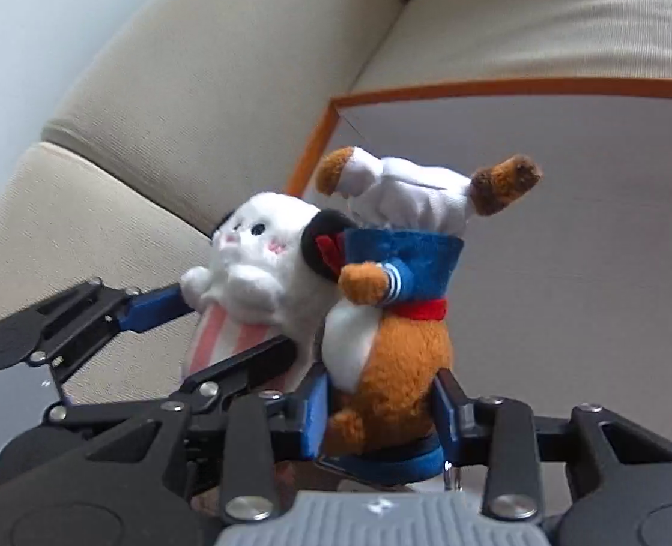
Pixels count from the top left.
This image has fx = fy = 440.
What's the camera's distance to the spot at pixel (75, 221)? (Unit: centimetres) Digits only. 43.7
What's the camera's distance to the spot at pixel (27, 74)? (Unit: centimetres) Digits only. 60.6
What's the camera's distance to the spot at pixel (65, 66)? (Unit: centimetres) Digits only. 64.8
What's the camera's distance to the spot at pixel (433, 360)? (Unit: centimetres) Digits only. 12.1
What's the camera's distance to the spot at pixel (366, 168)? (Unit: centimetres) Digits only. 13.2
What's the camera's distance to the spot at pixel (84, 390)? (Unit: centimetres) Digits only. 42.1
